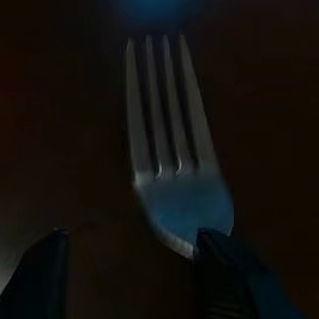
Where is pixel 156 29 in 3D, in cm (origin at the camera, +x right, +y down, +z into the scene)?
(-0.1, -3.9, 14.9)

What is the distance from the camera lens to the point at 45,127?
0.411ft

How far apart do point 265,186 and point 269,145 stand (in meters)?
0.013

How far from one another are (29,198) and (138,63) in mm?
51

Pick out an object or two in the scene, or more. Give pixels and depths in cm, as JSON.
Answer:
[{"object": "fork", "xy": [174, 140], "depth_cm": 12.7}]

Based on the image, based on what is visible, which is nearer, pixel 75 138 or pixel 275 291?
pixel 275 291

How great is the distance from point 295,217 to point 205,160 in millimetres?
29

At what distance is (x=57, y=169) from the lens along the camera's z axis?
4.73 inches

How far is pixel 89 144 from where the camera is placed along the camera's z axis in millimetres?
126

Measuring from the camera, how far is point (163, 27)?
0.491 ft

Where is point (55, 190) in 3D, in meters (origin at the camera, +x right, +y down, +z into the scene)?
(-0.026, 0.008, 0.117)

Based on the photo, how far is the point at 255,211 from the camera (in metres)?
0.130

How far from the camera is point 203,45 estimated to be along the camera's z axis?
0.490ft

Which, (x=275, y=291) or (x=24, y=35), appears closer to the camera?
(x=275, y=291)

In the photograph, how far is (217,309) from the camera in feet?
0.295

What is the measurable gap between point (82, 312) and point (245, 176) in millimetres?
56

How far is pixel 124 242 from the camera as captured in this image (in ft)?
0.375
